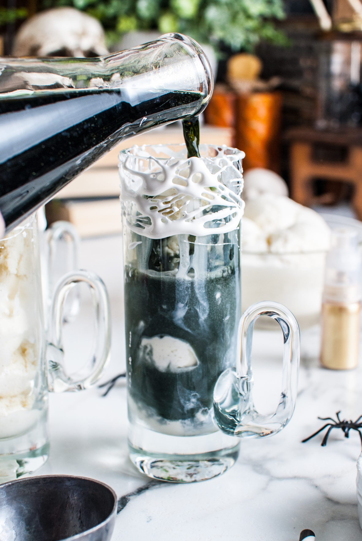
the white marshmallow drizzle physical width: 0.06 m
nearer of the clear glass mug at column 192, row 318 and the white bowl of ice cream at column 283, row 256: the clear glass mug
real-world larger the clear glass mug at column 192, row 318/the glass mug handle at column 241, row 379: the clear glass mug
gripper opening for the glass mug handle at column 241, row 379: 0.04 m
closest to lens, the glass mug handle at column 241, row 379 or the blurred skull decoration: the glass mug handle
